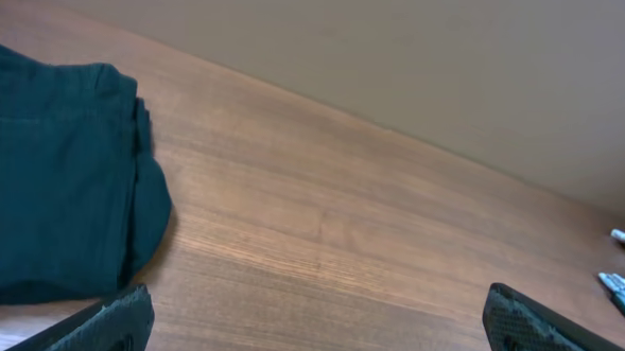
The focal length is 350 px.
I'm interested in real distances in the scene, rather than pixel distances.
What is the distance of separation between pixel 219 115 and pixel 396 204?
26.8 centimetres

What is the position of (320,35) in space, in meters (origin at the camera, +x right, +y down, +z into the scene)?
(0.014, -0.218, 0.536)

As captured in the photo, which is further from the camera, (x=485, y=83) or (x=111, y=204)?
(x=485, y=83)

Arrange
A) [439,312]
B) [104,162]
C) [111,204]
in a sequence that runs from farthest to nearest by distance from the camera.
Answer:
[439,312]
[104,162]
[111,204]

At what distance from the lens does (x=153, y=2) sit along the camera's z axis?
1.710 feet

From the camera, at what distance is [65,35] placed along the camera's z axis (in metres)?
0.48

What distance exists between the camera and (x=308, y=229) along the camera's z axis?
14.39 inches

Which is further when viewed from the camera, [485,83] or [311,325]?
[485,83]

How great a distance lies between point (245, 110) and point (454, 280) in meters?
0.35

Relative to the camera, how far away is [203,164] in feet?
1.25

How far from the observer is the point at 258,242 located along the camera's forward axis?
32.8cm

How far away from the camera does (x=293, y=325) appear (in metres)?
0.28

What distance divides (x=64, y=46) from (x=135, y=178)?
29.7cm

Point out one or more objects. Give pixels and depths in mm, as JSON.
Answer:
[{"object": "black garment", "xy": [61, 189], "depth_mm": 251}]

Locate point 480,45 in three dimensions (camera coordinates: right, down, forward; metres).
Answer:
(0.262, -0.204, 0.530)

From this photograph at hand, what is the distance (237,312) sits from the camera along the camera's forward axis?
269 millimetres

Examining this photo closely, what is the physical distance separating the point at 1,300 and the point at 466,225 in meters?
0.50

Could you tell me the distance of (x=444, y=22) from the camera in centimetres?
51.3
